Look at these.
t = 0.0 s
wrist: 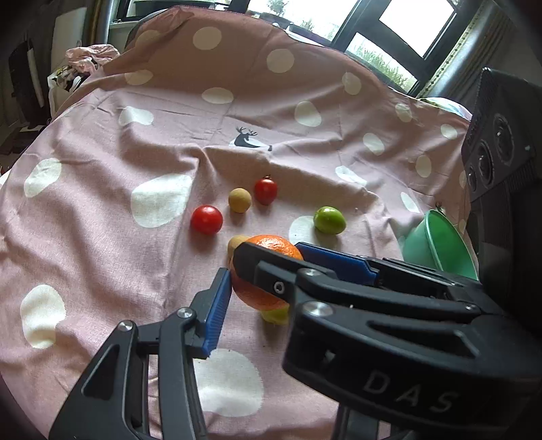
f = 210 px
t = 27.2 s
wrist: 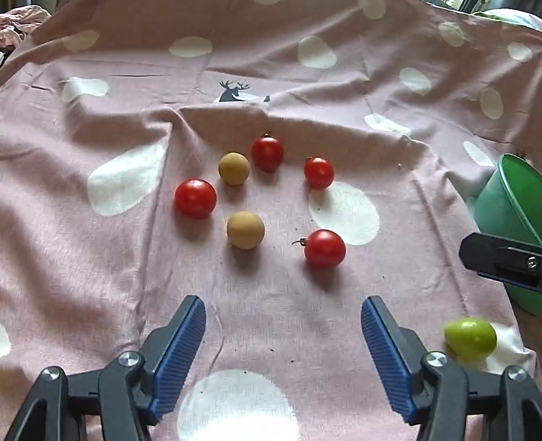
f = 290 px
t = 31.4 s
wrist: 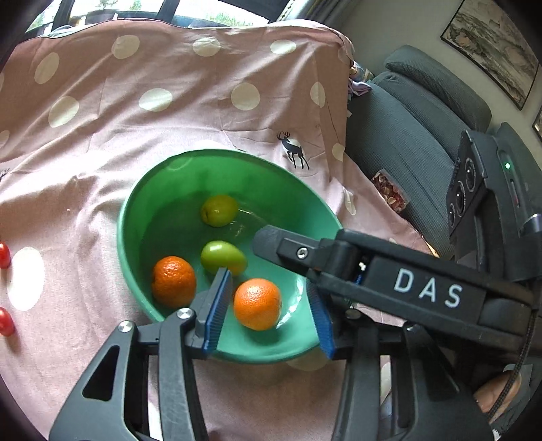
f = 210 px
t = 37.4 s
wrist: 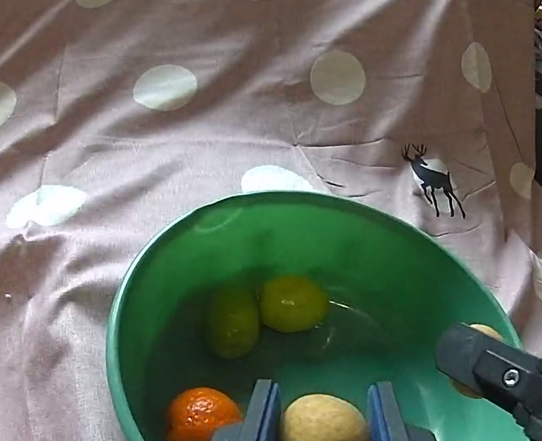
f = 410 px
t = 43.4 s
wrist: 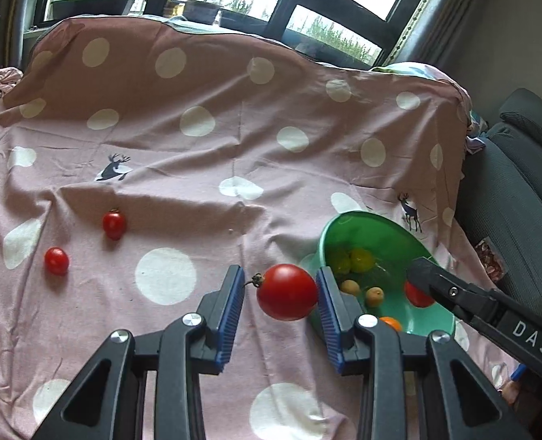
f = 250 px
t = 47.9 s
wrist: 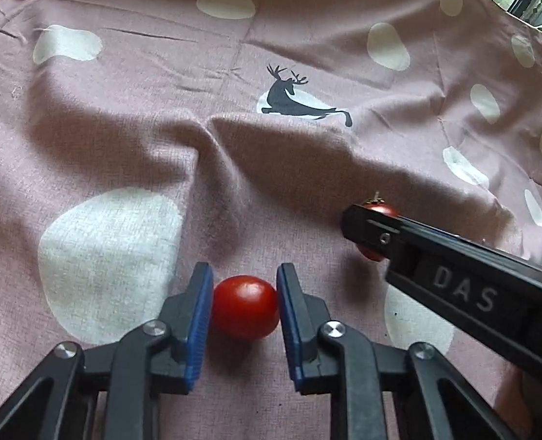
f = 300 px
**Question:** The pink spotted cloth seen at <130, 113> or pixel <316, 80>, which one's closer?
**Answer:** pink spotted cloth seen at <130, 113>

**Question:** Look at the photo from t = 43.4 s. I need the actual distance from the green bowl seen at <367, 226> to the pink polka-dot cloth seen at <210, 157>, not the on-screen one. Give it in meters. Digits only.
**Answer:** 0.263

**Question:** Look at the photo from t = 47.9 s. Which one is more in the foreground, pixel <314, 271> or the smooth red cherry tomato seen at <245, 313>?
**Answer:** smooth red cherry tomato seen at <245, 313>

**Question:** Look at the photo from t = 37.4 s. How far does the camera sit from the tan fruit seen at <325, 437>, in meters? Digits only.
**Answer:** 0.094

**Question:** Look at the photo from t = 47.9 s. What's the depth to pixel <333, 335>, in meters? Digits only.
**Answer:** 0.080

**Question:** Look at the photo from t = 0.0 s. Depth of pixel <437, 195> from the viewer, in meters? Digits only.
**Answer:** 0.480

